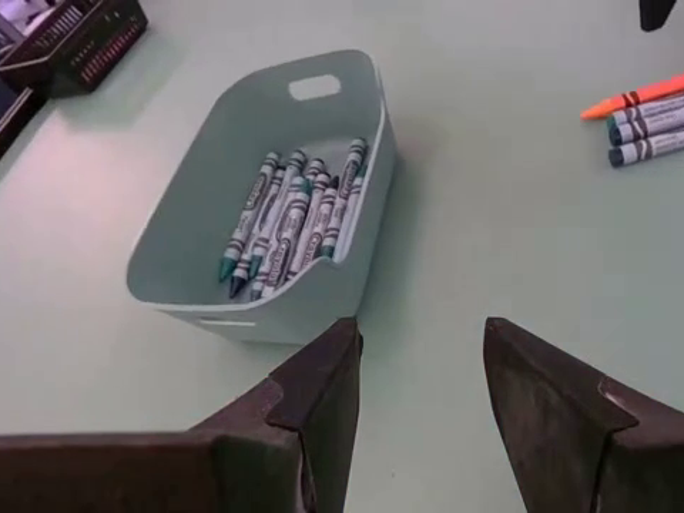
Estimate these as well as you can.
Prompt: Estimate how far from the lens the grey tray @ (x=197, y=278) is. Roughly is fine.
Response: About 25 centimeters from the camera.

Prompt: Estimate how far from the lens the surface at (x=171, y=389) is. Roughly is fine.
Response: About 25 centimeters from the camera.

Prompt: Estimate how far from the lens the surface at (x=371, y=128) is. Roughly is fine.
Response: About 27 centimeters from the camera.

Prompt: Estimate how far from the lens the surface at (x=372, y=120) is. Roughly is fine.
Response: About 27 centimeters from the camera.

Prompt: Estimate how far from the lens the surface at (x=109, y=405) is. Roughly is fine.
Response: About 26 centimeters from the camera.

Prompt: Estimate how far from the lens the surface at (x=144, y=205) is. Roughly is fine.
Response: About 37 centimeters from the camera.

